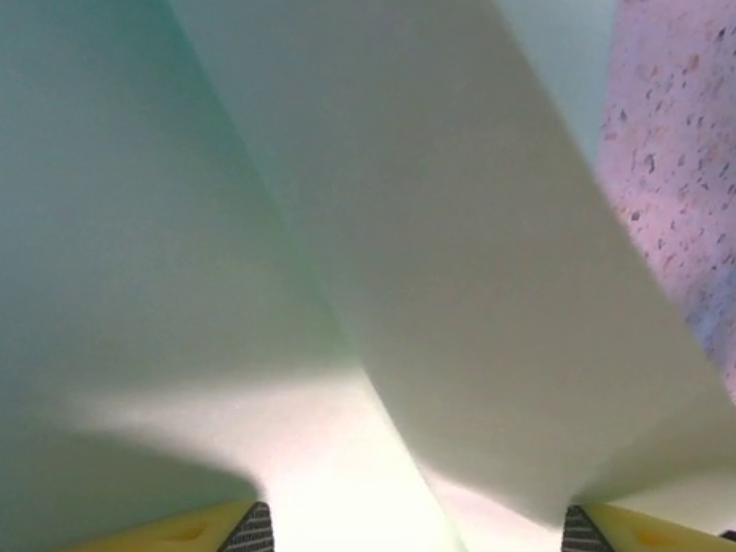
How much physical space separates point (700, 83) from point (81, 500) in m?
0.12

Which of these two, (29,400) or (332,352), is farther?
(332,352)

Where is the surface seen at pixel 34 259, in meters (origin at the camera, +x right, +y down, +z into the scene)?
(-0.033, -0.002, 0.062)

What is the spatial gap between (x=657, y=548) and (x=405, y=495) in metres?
0.05

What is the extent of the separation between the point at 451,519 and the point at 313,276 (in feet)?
0.22

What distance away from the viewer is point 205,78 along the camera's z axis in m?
0.07

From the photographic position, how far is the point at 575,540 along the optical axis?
0.08 meters

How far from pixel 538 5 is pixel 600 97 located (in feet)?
0.07

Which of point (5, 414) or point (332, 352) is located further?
point (332, 352)

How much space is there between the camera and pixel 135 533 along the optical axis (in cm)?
7.8

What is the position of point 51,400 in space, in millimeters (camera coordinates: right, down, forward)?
(-34, 14, 69)

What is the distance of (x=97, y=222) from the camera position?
0.06 m

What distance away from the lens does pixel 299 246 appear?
0.259ft

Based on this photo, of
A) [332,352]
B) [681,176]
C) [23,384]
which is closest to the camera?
[23,384]

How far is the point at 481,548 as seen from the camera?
4.84 inches

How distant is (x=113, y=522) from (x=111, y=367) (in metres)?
0.02

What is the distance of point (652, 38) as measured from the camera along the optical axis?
0.10 m

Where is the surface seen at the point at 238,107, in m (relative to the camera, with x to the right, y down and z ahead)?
(-0.014, -0.018, 0.068)

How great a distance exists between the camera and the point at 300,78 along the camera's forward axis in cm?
6.9

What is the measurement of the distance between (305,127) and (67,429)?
0.142 ft

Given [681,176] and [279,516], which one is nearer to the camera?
[279,516]

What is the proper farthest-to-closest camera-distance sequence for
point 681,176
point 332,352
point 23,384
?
point 681,176 > point 332,352 > point 23,384

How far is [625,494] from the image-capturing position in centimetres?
9.4
